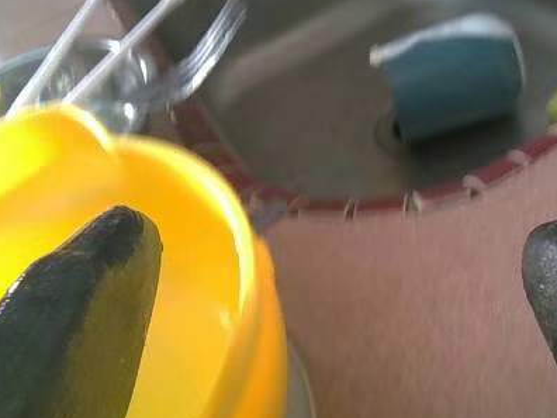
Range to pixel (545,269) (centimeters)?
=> 9.2
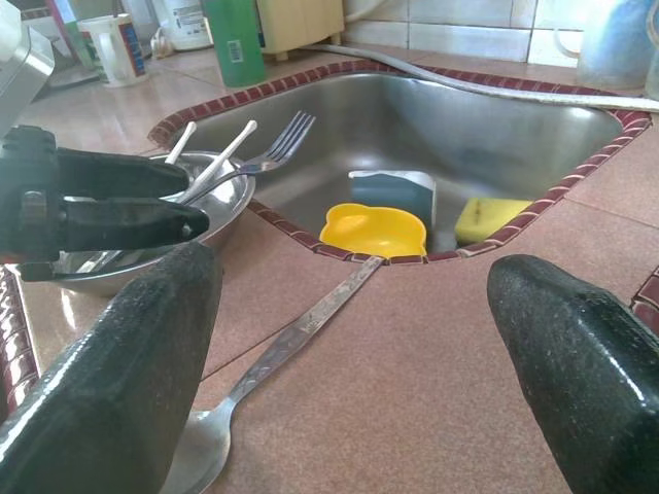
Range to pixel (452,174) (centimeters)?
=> 54.1
